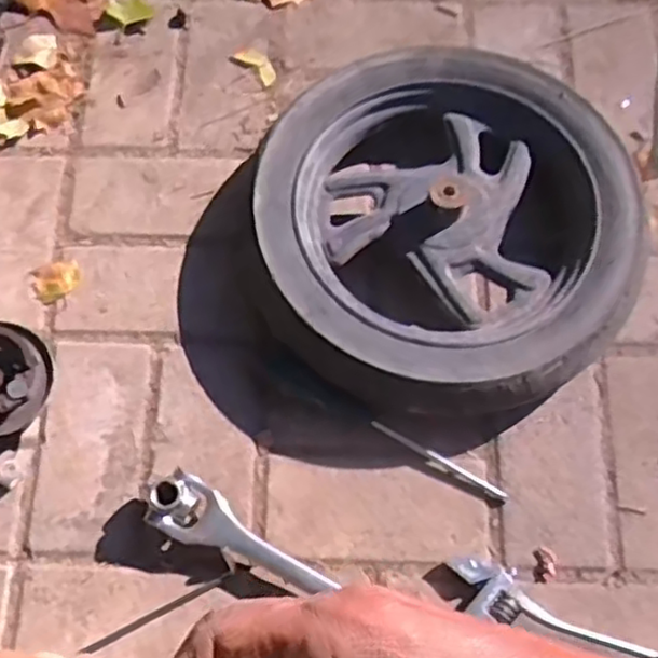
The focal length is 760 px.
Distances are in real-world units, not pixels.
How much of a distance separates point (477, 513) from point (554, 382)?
0.130 metres

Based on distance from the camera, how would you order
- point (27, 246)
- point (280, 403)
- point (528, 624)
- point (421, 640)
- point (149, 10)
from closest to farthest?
point (421, 640) < point (528, 624) < point (280, 403) < point (27, 246) < point (149, 10)

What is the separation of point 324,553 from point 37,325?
339mm

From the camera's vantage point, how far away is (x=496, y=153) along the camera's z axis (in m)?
0.737

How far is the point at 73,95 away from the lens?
80.5 cm

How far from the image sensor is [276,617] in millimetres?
217

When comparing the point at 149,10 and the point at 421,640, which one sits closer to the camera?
the point at 421,640

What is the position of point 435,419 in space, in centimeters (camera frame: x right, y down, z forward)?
(9.1, 7.8, 65.2)

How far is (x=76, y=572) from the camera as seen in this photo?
0.621 m

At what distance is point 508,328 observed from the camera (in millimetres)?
657

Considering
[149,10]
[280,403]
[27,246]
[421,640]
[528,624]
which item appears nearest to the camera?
[421,640]

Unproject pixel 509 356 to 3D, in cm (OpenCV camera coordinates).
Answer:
(15.0, 2.3, 63.7)

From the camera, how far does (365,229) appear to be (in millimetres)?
697

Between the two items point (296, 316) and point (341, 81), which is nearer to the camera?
point (296, 316)

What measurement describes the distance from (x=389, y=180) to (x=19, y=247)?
0.361m

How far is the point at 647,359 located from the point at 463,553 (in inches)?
9.90

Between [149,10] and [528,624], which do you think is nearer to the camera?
[528,624]

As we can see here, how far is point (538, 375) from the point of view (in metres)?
0.639

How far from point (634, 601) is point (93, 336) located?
0.527 m

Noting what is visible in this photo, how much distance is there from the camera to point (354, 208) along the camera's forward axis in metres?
0.763

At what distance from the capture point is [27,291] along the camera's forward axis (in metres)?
0.719

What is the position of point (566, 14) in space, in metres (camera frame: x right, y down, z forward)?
(0.256, -0.338, 0.858)

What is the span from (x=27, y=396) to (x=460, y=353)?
369 millimetres
